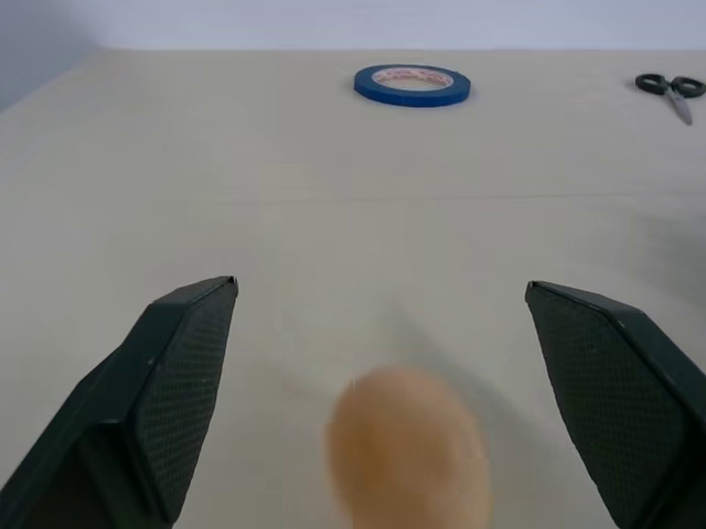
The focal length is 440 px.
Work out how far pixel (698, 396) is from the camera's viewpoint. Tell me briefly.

Approximately 5.8 centimetres.

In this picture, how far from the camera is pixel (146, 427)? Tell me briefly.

The camera is 5.9 centimetres from pixel (146, 427).

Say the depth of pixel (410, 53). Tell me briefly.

54.1 centimetres from the camera.

